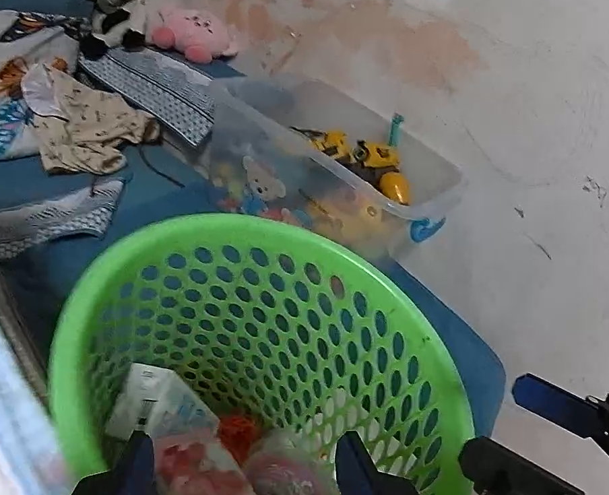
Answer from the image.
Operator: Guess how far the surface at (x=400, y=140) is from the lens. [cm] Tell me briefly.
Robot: The surface at (x=400, y=140) is at a depth of 81.5 cm.
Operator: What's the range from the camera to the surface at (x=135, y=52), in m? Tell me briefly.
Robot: Relative to the camera, the surface at (x=135, y=52) sits at a depth of 0.941 m.
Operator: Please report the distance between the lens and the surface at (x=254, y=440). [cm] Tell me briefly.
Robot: The estimated depth of the surface at (x=254, y=440) from the camera is 37.4 cm.
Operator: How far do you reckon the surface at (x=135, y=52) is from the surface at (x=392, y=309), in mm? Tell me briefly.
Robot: The surface at (x=135, y=52) and the surface at (x=392, y=309) are 975 mm apart.
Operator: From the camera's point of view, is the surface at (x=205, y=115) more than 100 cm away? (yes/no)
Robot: no
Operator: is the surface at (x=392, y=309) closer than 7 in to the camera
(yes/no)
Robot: no
